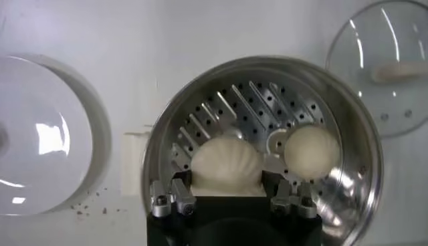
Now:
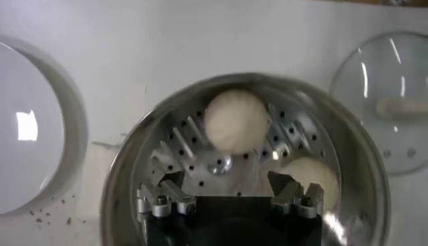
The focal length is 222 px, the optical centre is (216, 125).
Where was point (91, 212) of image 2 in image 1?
[132, 192]
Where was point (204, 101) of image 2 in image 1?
[213, 87]
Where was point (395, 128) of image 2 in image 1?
[394, 92]
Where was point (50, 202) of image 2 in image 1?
[87, 196]
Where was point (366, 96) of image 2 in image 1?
[362, 66]
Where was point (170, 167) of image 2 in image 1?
[191, 149]
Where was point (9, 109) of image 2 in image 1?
[41, 118]
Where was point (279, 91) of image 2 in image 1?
[278, 70]
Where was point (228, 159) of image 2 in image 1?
[239, 135]
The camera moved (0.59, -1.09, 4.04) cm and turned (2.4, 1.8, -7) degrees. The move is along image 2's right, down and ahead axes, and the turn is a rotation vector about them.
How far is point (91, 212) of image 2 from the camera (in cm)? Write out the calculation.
In image 1: (132, 192)
Lens distortion: small
With the camera's turn undone = (132, 192) rotated by (-2.4, -1.8, 7) degrees = (114, 192)
Shift in x = 114 - 91 = 23 px
Pixels from centre = 114 - 216 = -102 px
Depth = (focal length * move right - pixels from centre * move ahead) / shift = (222 * 0.59 - (-102) * 4.04) / 23 = (130.98 - (-412.08)) / 23 = 543.06 / 23 = 23.6 cm
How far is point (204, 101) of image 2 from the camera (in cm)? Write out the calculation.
In image 1: (213, 87)
Lens distortion: small
With the camera's turn undone = (213, 87) rotated by (-2.4, -1.8, 7) degrees = (210, 96)
Shift in x = 210 - 204 = 6 px, too small to triangulate
Depth by eye ~ 27.9 cm
